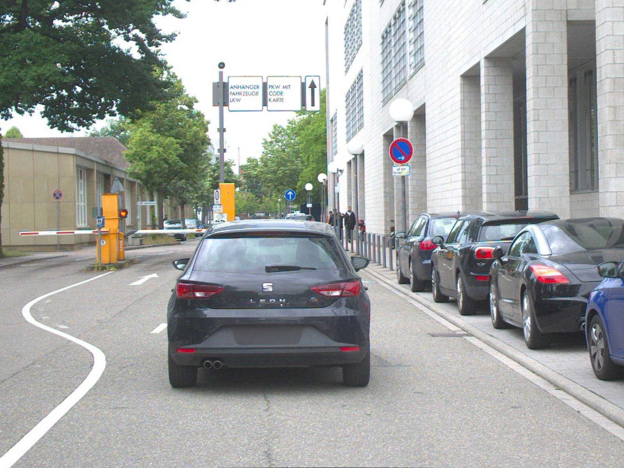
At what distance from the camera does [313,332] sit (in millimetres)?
10575

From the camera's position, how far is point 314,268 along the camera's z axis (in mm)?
10587

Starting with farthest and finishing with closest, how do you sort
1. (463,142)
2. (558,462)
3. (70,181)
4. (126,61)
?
(70,181) > (126,61) > (463,142) > (558,462)

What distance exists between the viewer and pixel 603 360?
11.8 meters

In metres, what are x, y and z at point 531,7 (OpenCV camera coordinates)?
(4.19, -4.29, 25.52)

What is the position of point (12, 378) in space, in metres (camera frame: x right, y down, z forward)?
(-2.76, 1.32, 12.36)

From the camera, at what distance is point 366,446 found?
8736mm

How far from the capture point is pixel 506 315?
17.0 meters

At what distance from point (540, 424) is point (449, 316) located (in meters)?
9.93

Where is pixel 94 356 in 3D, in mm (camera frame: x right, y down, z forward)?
(-2304, 1296, 14220)

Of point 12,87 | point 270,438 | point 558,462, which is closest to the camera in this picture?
point 558,462

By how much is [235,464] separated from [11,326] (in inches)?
430

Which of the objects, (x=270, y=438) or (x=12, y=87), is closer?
(x=270, y=438)

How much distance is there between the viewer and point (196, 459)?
327 inches

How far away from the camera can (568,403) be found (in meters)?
10.8

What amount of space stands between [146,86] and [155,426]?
4295 centimetres

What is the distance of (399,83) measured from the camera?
55.1 meters

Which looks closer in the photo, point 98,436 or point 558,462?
point 558,462

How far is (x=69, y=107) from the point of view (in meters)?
54.5

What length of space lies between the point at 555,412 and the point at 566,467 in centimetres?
210

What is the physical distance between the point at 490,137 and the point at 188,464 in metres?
26.3

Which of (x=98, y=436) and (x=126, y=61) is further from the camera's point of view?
(x=126, y=61)

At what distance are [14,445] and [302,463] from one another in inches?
78.7
